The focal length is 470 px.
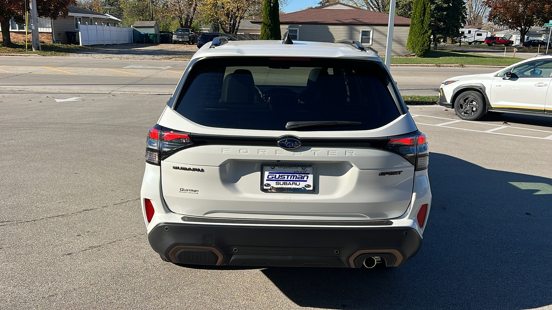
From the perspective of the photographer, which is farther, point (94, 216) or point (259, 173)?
point (94, 216)

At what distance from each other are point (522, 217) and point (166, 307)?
4091mm

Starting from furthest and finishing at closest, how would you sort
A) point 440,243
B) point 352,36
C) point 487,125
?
point 352,36 → point 487,125 → point 440,243

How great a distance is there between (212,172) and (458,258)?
257 cm

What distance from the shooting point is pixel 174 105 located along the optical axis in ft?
10.5

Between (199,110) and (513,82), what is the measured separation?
1022 cm

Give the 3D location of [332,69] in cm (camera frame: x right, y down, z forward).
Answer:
(41, -61, 333)

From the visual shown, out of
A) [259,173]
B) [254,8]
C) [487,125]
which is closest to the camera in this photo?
[259,173]

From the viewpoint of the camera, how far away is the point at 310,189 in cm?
304

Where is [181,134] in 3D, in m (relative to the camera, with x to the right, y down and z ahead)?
(-0.61, -0.13, 3.02)

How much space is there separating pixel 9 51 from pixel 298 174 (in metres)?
35.5

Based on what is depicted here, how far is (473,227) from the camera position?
197 inches

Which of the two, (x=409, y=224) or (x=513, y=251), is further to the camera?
(x=513, y=251)

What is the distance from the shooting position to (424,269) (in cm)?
404

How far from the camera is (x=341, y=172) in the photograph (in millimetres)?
3039

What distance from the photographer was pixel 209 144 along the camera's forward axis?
117 inches

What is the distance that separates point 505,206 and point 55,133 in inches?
311

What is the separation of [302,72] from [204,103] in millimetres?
1165

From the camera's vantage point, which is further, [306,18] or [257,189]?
[306,18]

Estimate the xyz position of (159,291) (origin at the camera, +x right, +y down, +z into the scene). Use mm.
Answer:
(-898, 1052, 3578)

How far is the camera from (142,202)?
10.6 feet

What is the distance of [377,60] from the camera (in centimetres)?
329

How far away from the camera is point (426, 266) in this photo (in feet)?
13.4
